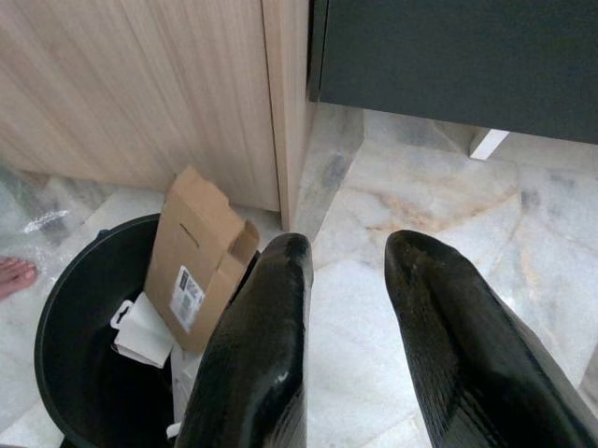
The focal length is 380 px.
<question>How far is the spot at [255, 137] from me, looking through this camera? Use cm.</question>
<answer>around 51.0 cm</answer>
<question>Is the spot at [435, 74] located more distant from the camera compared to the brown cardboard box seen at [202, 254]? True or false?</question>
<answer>true</answer>
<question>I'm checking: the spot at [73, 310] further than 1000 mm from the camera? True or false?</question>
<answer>false</answer>
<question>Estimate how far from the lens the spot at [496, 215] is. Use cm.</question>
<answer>around 78.5 cm</answer>
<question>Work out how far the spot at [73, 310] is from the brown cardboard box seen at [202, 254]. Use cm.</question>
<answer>around 23.7 cm</answer>
